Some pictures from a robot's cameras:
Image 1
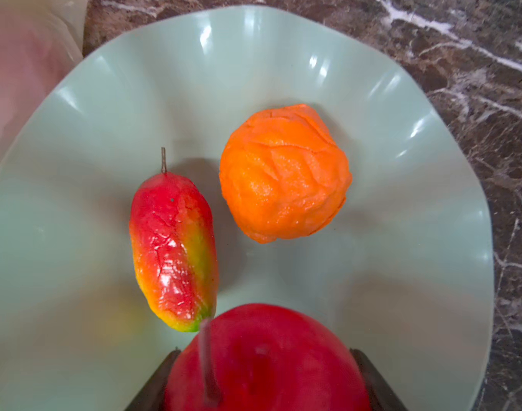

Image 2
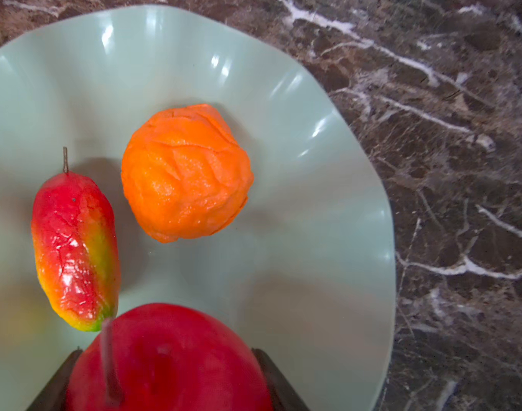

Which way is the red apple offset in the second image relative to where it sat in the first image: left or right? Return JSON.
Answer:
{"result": "left"}
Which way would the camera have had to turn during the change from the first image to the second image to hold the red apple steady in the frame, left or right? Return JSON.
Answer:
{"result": "left"}
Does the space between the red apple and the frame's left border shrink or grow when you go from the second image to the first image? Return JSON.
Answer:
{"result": "grow"}
